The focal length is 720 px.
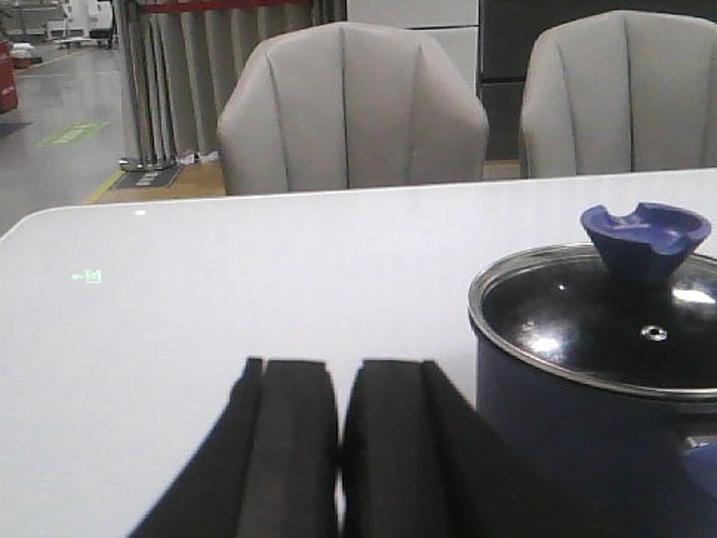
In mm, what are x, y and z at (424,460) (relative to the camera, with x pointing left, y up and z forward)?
(-8, -23, 90)

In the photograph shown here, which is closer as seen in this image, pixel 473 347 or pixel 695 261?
pixel 695 261

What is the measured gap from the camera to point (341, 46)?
4.364 feet

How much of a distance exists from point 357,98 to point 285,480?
1.29 m

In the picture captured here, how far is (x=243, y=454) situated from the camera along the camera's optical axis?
8.6 cm

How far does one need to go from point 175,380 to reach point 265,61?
0.89 meters

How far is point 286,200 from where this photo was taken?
889 mm

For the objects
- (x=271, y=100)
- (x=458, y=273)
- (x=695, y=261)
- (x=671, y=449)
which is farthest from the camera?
(x=271, y=100)

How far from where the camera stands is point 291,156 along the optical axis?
1302 mm

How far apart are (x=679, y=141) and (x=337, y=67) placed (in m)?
0.64

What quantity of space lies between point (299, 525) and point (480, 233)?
2.288ft

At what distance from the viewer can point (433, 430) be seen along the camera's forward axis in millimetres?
95

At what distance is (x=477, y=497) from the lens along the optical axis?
2.98 inches

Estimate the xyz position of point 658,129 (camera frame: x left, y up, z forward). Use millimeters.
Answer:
(-546, 254, 1329)

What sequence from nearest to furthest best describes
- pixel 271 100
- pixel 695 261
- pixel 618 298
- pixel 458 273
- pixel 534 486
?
pixel 534 486, pixel 618 298, pixel 695 261, pixel 458 273, pixel 271 100

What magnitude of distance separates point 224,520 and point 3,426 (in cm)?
45.1

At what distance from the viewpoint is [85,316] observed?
0.60 metres

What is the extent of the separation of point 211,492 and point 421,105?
125.6cm

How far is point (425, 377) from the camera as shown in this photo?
0.11m

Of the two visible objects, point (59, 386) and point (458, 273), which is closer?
point (59, 386)

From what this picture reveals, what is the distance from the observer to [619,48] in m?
1.33

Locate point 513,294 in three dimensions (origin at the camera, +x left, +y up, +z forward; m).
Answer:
(-0.088, -0.014, 0.415)

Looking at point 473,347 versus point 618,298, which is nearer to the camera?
point 618,298
